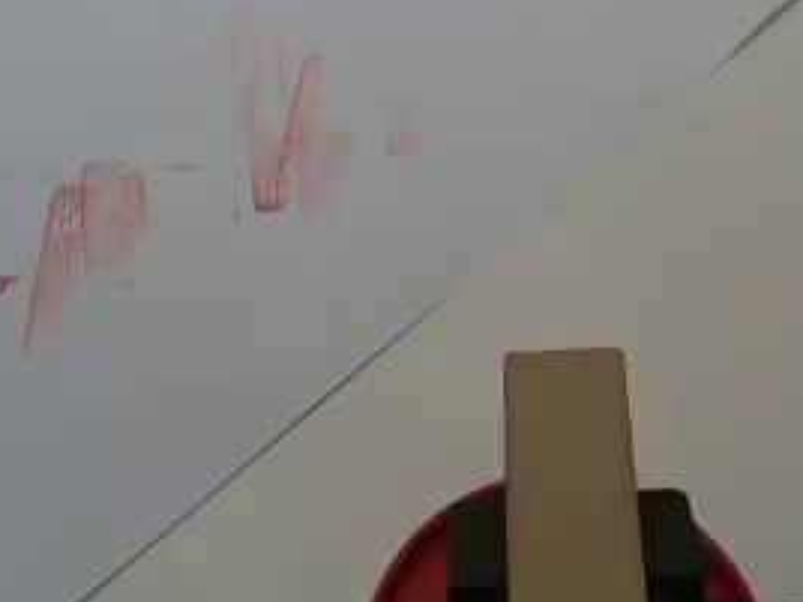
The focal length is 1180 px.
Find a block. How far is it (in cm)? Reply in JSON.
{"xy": [570, 501], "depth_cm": 15.9}
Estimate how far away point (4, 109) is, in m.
0.25
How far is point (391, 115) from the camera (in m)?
0.27
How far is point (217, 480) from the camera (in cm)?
20.6
